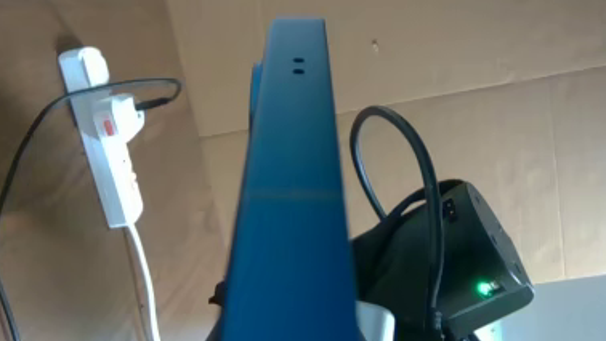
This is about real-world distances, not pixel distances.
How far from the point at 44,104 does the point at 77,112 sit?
0.162ft

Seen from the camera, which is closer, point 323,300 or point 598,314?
point 323,300

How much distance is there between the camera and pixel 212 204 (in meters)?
1.032

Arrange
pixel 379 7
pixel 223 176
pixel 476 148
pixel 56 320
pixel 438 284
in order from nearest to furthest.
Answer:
pixel 438 284, pixel 56 320, pixel 379 7, pixel 476 148, pixel 223 176

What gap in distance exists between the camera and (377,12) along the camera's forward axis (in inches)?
34.99

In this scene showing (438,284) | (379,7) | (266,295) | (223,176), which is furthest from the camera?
(223,176)

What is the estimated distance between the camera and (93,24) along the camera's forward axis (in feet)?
2.075

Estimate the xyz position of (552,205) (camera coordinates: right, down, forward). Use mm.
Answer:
(459, 64, 973)

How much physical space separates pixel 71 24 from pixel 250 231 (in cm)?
59.1

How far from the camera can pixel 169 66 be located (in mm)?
889

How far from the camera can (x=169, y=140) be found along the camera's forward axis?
0.834 m

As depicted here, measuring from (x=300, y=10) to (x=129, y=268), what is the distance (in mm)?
525

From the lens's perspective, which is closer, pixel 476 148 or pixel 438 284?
pixel 438 284

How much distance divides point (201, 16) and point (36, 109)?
497 mm

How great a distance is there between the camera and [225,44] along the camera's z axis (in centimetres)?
94.0

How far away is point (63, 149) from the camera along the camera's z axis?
52.7cm

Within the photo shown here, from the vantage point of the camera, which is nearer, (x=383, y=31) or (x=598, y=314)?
(x=383, y=31)

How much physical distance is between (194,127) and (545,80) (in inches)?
25.04

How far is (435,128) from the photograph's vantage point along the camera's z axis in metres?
0.945

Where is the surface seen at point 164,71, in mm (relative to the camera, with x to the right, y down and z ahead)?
(-235, -168, 866)

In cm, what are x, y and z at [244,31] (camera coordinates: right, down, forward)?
(-10.7, -25.2, 92.8)

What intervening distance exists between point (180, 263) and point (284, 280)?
0.766 meters

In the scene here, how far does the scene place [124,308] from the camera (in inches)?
23.94
